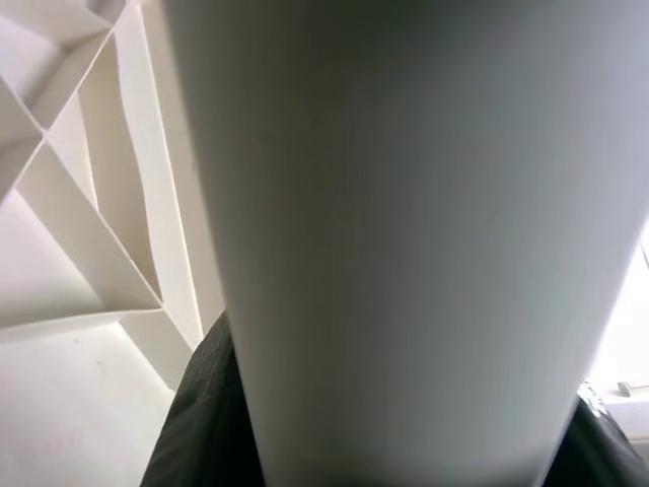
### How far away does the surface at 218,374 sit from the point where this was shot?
Looks like 6.4 cm.

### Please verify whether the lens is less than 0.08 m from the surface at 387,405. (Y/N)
Y

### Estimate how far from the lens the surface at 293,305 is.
About 5.2 cm from the camera.

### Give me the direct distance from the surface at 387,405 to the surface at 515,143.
Approximately 3.7 cm.

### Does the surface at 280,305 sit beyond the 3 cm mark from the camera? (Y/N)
Y

